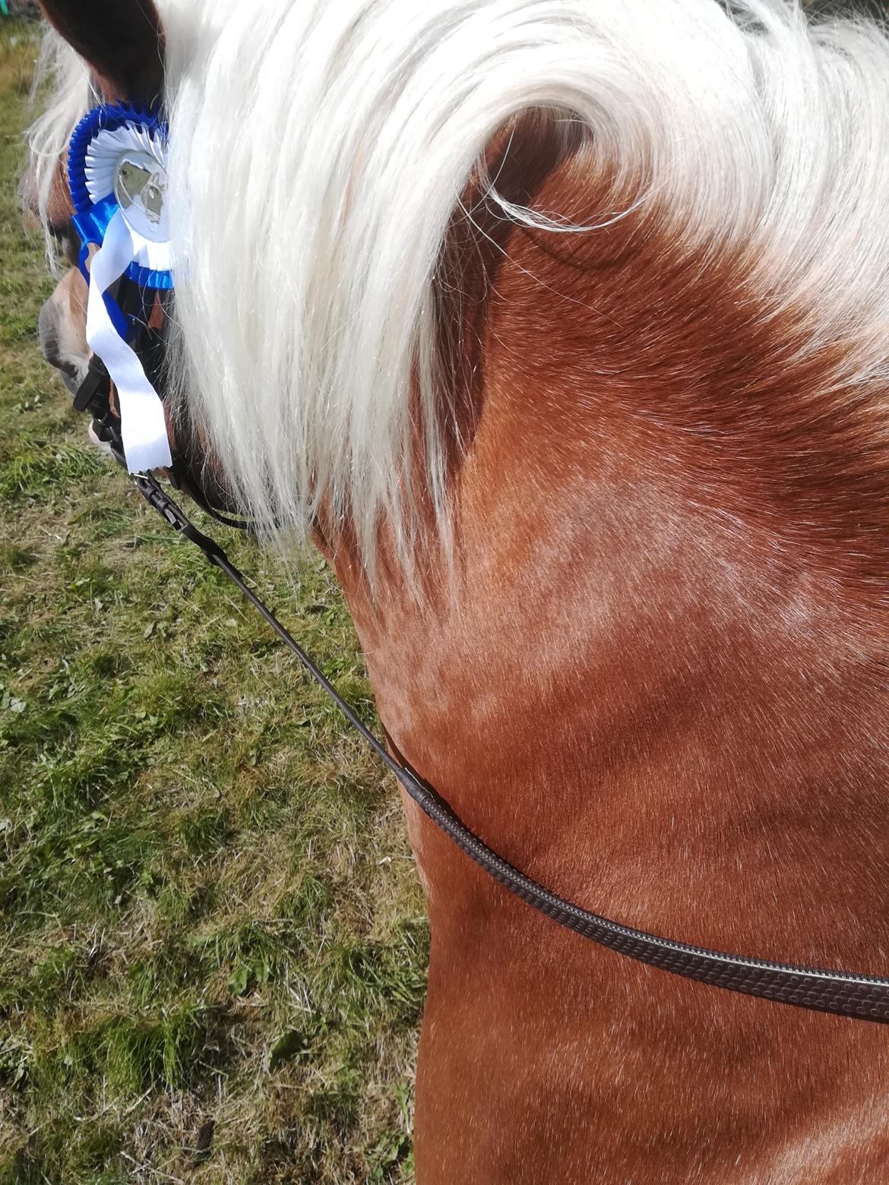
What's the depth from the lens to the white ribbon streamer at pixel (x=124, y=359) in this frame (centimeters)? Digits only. 54.9
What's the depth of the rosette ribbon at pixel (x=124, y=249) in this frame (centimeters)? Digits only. 52.8
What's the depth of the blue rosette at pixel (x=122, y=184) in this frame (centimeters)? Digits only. 54.0
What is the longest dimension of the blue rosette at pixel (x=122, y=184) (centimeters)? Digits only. 10.8
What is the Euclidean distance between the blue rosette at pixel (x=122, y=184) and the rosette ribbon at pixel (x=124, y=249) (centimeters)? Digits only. 4.6
